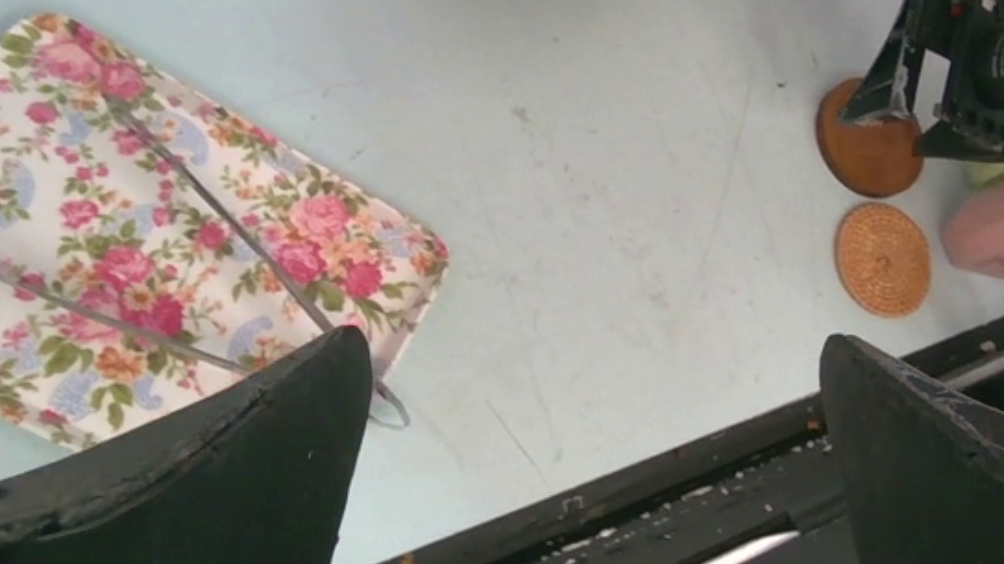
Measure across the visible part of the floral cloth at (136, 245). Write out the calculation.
Actual size: about 22.0 cm
Opposite edges: (45, 438), (207, 97)
Apparent size = sqrt((207 - 45)^2 + (438 - 97)^2) = 378 px
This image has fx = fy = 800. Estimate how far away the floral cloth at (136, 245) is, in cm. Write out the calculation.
Depth = focal length * actual size / apparent size = 800 * 22.0 / 378 = 46.6 cm
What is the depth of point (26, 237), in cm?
45.7
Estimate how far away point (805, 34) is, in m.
0.705
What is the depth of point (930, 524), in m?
0.099
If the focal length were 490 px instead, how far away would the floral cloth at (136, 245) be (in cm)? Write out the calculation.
Depth = focal length * actual size / apparent size = 490 * 22.0 / 378 = 28.5 cm
